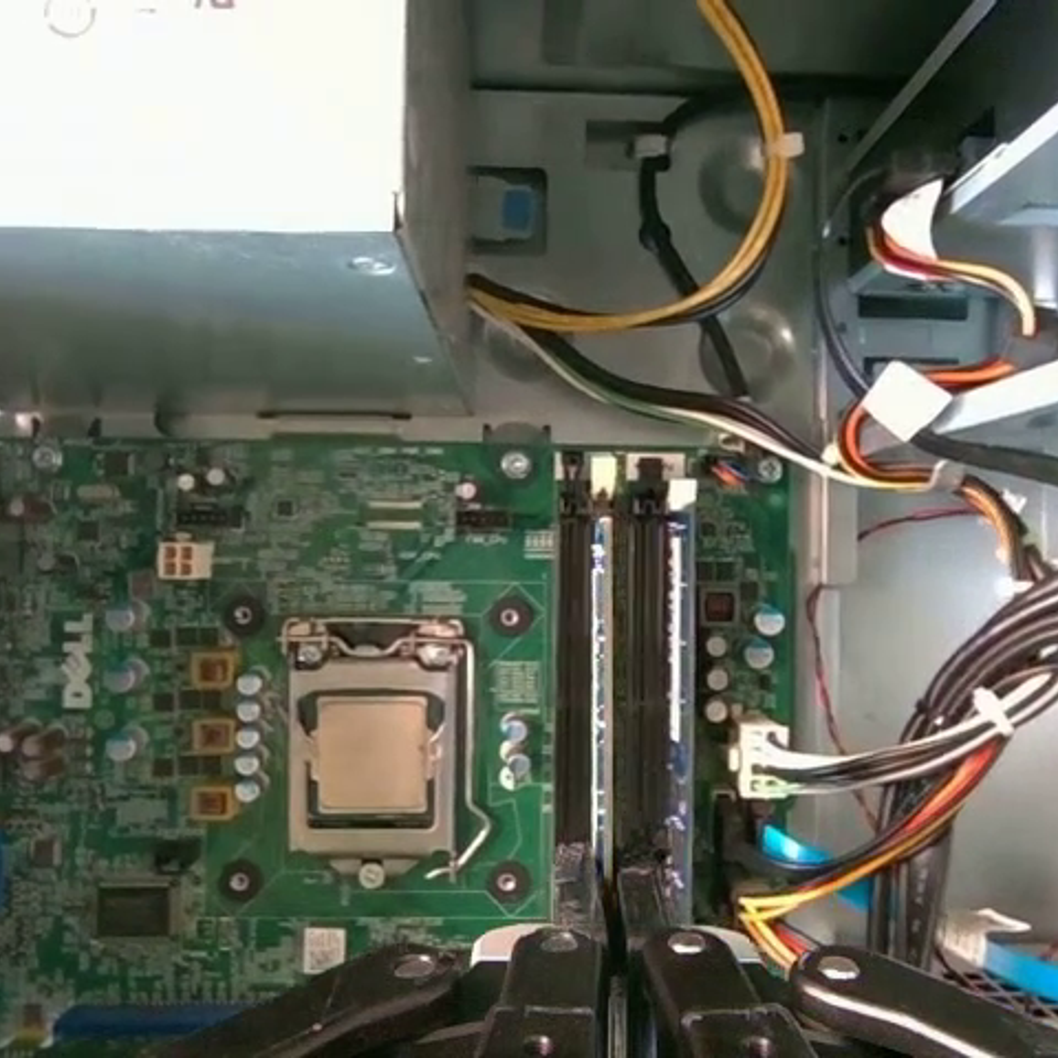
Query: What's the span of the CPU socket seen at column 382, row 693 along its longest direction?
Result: 67 millimeters
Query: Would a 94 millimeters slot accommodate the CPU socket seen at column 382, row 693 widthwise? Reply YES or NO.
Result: YES
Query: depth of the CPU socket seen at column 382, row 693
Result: 243 millimeters
